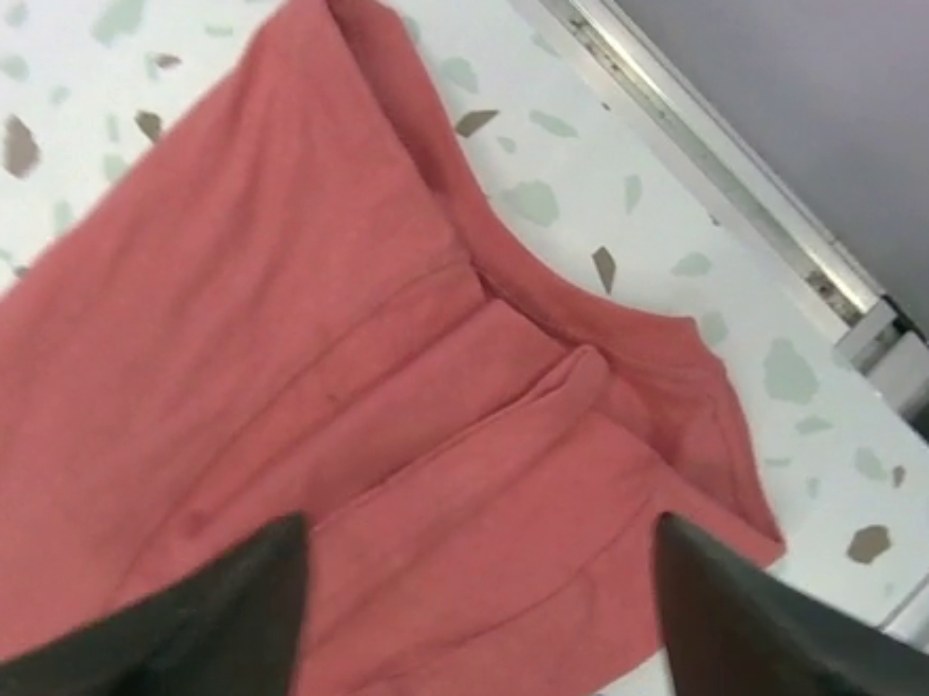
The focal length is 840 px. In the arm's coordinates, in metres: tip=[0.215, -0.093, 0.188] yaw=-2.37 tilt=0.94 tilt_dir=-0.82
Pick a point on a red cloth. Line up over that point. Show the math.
Red cloth: at (293, 318)
Spot straight below the gripper: (471, 511)
Offset right in the picture ~ -0.069 m
Offset up in the picture ~ 0.074 m
Picture right, in the arm's axes = (cos(yaw), sin(yaw)) = (cos(-2.37), sin(-2.37)) = (-0.717, -0.697)
Picture up, in the arm's axes = (-sin(yaw), cos(yaw)) = (0.697, -0.717)
Move = offset right * picture right + offset up * picture up = -0.069 * (-0.717, -0.697) + 0.074 * (0.697, -0.717) = (0.101, -0.005) m
Goal = tip + move = (0.215, -0.093) + (0.101, -0.005) = (0.316, -0.098) m
Distance to move = sqrt(0.101**2 + (-0.005)**2) = 0.101 m
Already lined up (within 0.02 m)? 0.101 >= 0.02, so no
